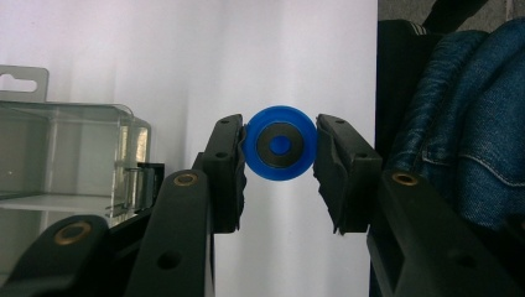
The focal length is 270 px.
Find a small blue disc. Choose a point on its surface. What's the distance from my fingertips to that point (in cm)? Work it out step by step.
Where the fingertips would meet: pixel (287, 163), depth ≈ 11.2 cm
Small blue disc: pixel (279, 146), depth ≈ 9.3 cm
Ahead = object depth - fingertip depth = 9.3 - 11.2 = -1.9 cm
Right of the fingertips ≈ -0.4 cm
Down from the fingertips ≈ -0.7 cm
Total distance = √(ahead² + right² + down²) = √((-1.9)² + (-0.4)² + (-0.7)²) = 2.1 cm
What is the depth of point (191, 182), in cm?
7.1
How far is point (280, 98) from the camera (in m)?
0.166
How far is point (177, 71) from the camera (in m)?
0.167
